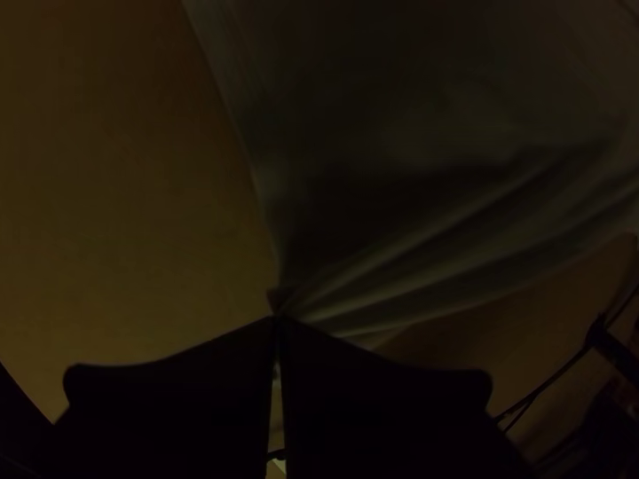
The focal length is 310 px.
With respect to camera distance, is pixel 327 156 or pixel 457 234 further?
pixel 457 234

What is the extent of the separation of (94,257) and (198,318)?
2.68 inches

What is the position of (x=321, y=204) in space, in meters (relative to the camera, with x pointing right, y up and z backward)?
(0.001, 0.016, -0.144)

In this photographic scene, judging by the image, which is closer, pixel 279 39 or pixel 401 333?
pixel 279 39

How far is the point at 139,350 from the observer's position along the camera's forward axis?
15.6 cm

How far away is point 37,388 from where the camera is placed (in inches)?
5.96

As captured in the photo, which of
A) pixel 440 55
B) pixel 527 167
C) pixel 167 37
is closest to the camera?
pixel 167 37

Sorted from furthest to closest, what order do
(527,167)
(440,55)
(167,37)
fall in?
(527,167), (440,55), (167,37)

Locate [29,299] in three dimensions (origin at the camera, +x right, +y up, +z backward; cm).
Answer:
(-18.8, -4.0, -13.1)

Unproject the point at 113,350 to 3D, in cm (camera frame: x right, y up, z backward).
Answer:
(-12.8, -7.2, -15.3)

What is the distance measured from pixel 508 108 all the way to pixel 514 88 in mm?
15

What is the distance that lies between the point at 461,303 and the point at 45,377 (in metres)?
0.313

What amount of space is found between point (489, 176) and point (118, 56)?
20.6cm

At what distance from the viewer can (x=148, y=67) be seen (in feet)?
0.366

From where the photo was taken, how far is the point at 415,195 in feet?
0.494

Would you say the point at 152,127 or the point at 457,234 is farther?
the point at 457,234

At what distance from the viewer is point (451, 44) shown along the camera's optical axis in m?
0.129

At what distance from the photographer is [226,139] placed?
5.13 inches

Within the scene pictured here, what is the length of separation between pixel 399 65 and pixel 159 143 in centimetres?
12.2

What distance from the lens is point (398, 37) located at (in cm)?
12.5

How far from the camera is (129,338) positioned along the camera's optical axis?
0.498 feet

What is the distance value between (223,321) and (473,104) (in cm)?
18.1

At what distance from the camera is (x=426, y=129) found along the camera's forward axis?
139mm
